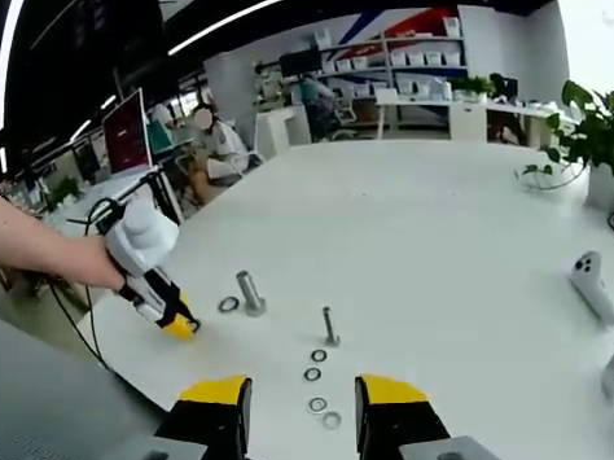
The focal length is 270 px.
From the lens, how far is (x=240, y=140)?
2470 millimetres

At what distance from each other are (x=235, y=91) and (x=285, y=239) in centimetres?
568.3

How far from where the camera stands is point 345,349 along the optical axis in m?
0.30

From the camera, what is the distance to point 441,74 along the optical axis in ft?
12.87

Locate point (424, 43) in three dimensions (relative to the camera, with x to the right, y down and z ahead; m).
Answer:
(2.145, -3.439, 3.803)

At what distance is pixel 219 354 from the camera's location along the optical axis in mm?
324

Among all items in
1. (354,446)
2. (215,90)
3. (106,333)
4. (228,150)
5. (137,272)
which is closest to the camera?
(354,446)

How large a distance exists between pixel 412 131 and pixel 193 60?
4.67 m

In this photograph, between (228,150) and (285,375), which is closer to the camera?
(285,375)

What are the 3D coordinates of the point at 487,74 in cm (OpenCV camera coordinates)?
(315.1, -279.5, 343.5)

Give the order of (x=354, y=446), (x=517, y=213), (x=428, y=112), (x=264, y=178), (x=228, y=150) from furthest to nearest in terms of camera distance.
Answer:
1. (x=428, y=112)
2. (x=228, y=150)
3. (x=264, y=178)
4. (x=517, y=213)
5. (x=354, y=446)

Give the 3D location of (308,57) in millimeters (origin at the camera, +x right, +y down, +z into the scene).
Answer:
(61, -2560, 3485)

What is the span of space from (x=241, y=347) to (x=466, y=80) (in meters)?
3.46

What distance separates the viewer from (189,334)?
342mm

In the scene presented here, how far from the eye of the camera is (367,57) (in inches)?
174.67

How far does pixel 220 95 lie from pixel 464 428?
6.13 metres

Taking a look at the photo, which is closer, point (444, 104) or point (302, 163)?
point (302, 163)

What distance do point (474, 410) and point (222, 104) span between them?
6.08 metres

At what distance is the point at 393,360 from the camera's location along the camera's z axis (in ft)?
0.89

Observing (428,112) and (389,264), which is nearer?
(389,264)

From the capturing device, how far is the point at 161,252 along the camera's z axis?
0.27 m

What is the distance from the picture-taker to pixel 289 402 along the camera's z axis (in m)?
0.25

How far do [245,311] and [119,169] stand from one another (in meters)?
0.76
